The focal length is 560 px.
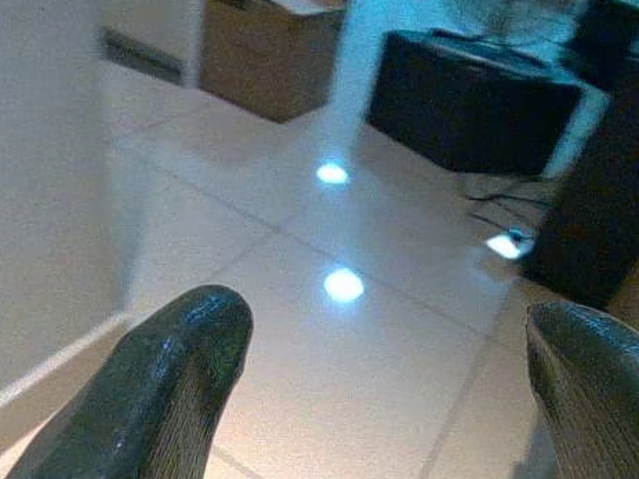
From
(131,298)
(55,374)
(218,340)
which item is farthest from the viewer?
(131,298)

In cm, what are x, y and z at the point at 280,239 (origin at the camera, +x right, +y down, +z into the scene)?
(-8.4, 0.2, 121.8)

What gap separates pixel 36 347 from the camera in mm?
764

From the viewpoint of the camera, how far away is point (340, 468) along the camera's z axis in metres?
0.83

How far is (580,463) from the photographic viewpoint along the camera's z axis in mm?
80

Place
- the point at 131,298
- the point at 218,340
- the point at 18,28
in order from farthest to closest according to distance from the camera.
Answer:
1. the point at 131,298
2. the point at 18,28
3. the point at 218,340

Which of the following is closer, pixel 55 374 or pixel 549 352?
pixel 549 352

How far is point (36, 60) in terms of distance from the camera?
0.58 metres

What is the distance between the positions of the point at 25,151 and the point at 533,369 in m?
0.65

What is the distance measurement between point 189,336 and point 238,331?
2.0cm

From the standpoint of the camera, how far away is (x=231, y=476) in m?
0.79

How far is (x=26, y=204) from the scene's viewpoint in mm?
655

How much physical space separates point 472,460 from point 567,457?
0.88 metres

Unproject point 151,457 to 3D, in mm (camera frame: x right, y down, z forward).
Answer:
(-19, 24, 62)

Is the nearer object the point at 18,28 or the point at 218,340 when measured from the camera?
the point at 218,340

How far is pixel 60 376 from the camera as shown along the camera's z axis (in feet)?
2.65

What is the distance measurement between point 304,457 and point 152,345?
32.25 inches

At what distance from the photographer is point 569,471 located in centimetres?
8.4

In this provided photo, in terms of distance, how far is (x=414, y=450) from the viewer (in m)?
0.87

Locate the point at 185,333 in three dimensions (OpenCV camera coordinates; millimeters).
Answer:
(-19, 13, 79)

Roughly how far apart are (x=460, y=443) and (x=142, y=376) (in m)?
0.92

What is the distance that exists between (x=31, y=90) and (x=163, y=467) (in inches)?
24.70

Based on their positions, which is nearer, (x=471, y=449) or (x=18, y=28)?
(x=18, y=28)
